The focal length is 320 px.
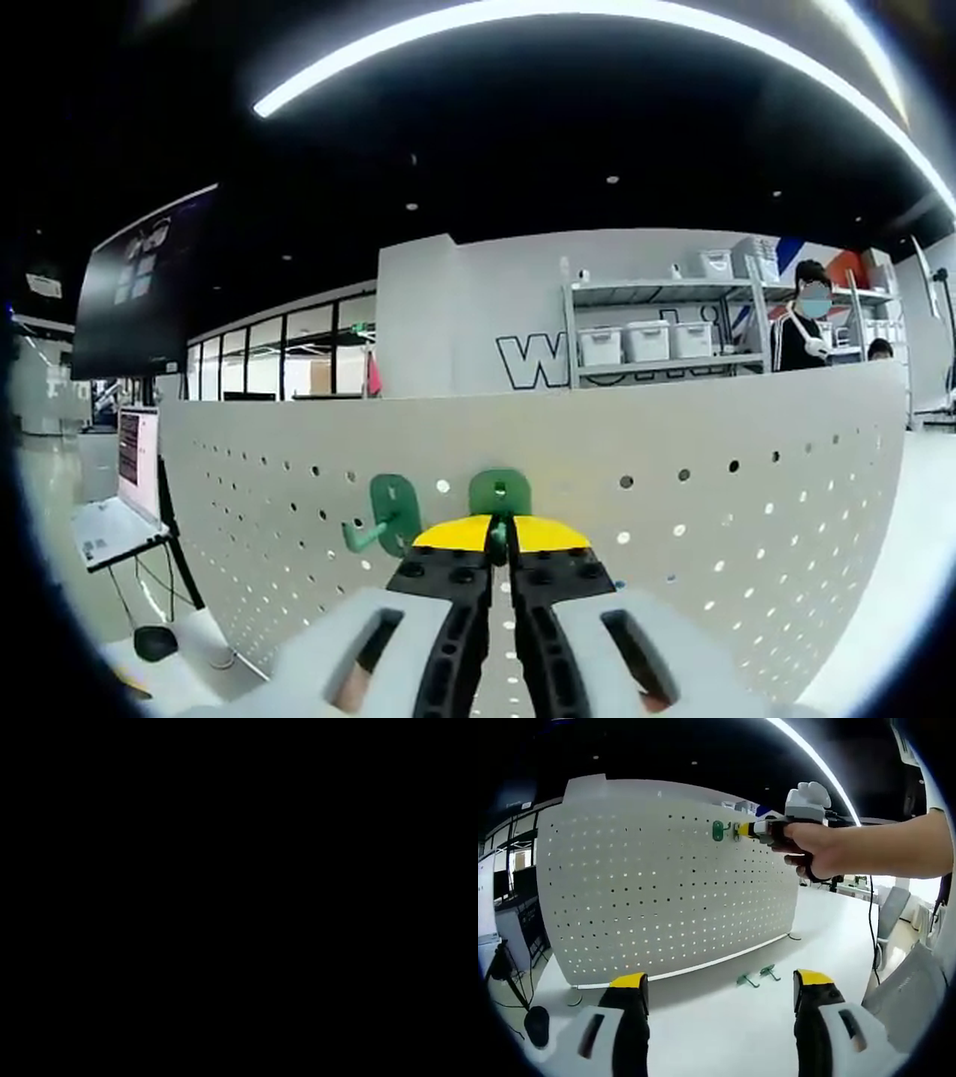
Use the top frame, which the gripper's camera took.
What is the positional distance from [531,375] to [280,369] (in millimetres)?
3446

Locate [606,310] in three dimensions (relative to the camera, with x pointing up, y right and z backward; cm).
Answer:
(46.6, 89.4, -245.1)

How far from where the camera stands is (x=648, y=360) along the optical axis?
74.16 inches

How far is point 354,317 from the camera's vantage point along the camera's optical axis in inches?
138.08

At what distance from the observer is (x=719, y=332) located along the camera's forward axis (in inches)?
91.00

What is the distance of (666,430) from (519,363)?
8.280 ft

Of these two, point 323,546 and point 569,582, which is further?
point 323,546

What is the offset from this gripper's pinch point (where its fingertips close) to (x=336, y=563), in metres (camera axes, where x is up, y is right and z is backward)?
(-0.057, -0.103, -0.012)

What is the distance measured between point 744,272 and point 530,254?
1841mm

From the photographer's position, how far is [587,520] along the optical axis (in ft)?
0.381

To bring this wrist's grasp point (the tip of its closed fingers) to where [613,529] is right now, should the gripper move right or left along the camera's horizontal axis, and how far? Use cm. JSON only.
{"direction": "right", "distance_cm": 3.8}

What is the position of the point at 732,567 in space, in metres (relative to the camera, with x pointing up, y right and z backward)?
(-0.098, 0.115, -0.098)

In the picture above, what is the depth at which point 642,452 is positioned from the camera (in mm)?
114

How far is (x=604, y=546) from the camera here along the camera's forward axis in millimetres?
114

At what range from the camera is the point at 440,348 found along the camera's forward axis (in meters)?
2.630

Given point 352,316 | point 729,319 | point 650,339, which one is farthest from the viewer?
point 352,316

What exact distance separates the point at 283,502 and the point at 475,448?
0.135m

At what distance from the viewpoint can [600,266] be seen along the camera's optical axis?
8.224 ft

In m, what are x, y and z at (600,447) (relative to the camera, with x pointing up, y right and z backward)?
(-0.031, 0.041, -0.118)

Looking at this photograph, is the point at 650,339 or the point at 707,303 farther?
the point at 707,303

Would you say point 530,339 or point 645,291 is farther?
point 530,339

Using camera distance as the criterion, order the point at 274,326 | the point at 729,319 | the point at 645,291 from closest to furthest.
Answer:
the point at 645,291 → the point at 729,319 → the point at 274,326

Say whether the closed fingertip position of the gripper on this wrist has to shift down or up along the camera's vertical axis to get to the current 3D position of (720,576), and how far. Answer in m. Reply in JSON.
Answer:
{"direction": "down", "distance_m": 0.047}

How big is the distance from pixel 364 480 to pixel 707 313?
299.7 centimetres

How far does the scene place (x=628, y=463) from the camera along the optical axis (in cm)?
11.5

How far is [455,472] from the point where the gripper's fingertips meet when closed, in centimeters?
3.1

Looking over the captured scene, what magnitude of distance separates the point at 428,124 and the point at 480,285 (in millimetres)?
1465
